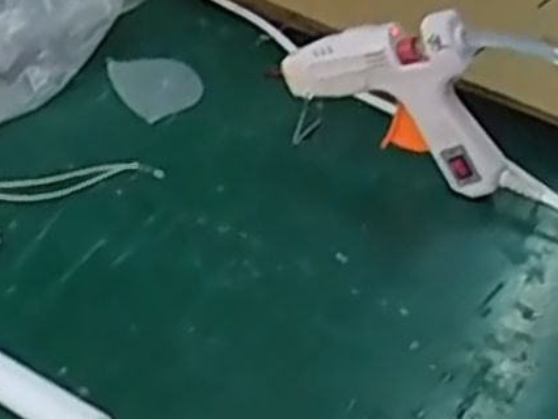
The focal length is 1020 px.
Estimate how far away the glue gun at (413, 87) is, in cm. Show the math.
Edges: (429, 14), (485, 196)
True size ≈ 11.1 cm
Apparent size = √((485 - 429)² + (196 - 14)²) = 190 px
Distance from the camera = focal length · true size / apparent size = 1020 · 11.1 / 190 = 59.6 cm
